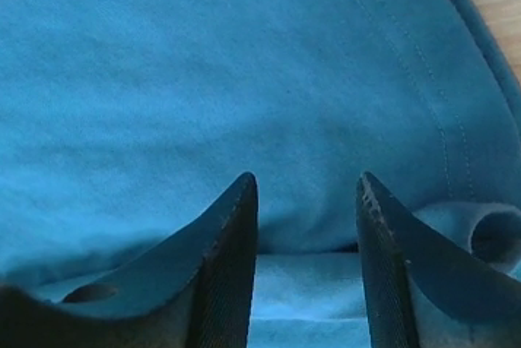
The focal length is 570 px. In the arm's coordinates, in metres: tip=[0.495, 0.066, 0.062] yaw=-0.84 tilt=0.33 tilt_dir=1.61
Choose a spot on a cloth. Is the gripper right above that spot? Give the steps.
Cloth: at (248, 5)
Going straight down, the gripper lands at: (336, 105)
Gap right in the image ≈ -0.024 m
Gap up in the image ≈ 0.033 m
Image right, in the arm's axes = (cos(yaw), sin(yaw)) = (cos(-0.84), sin(-0.84)) = (0.667, -0.745)
Image up, in the arm's axes = (-sin(yaw), cos(yaw)) = (0.745, 0.667)
Move = gap right × image right + gap up × image up = -0.024 × (0.667, -0.745) + 0.033 × (0.745, 0.667) = (0.009, 0.040) m
Goal = tip + move = (0.495, 0.066) + (0.009, 0.040) = (0.504, 0.106) m
Distance to move = √(0.009² + 0.040²) = 0.041 m
Lined up (within 0.02 m)? 0.041 ≥ 0.02, so no
